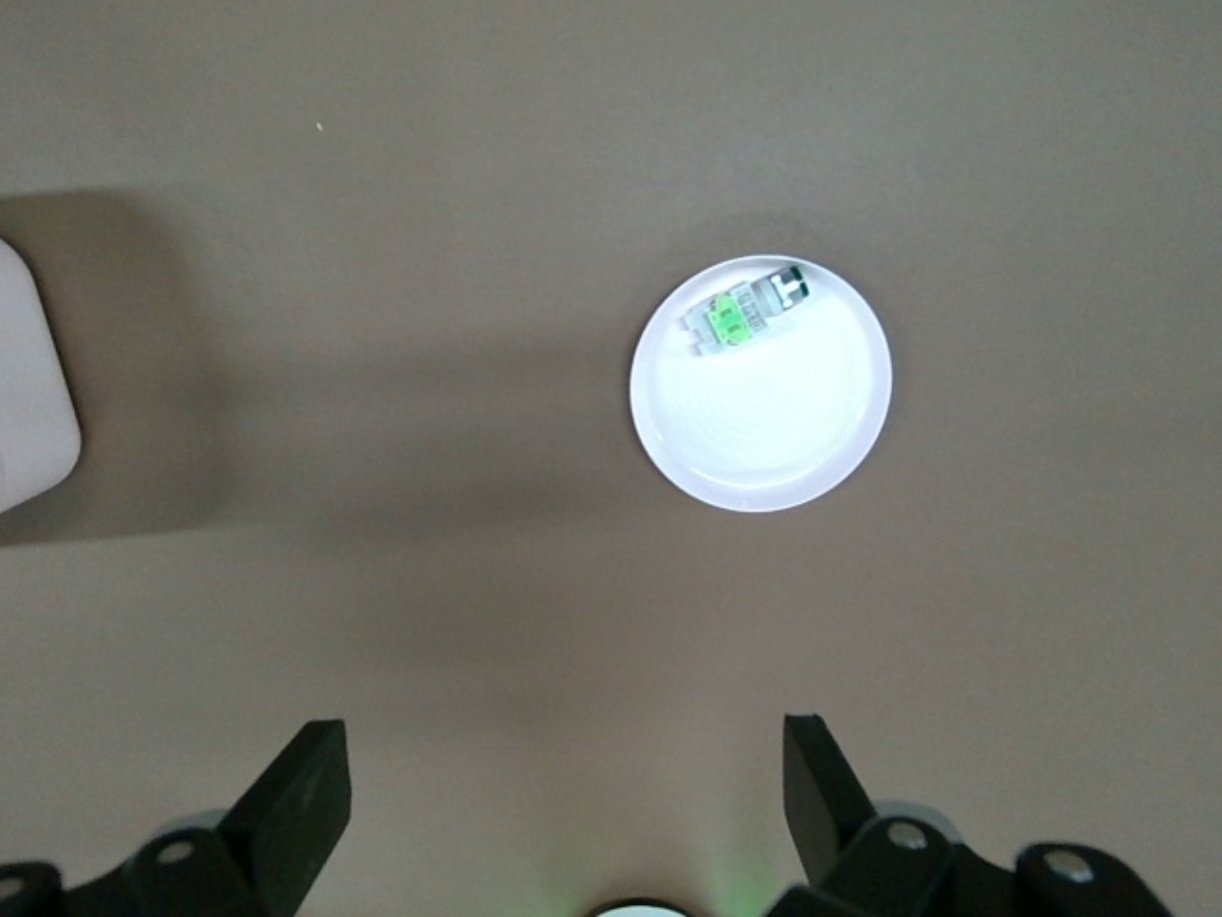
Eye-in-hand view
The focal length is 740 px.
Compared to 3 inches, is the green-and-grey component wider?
Nope
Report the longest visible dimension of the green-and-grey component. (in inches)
3.1 inches or so.
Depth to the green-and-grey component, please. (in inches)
Roughly 19.6 inches from the viewpoint.
